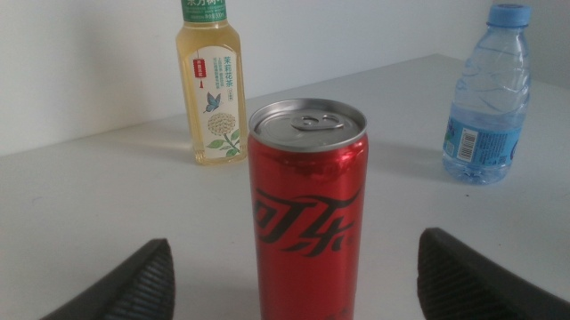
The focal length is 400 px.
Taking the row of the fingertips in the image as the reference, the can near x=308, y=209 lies above it.
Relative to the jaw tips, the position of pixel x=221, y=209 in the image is higher.
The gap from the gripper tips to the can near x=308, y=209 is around 2.2 inches.
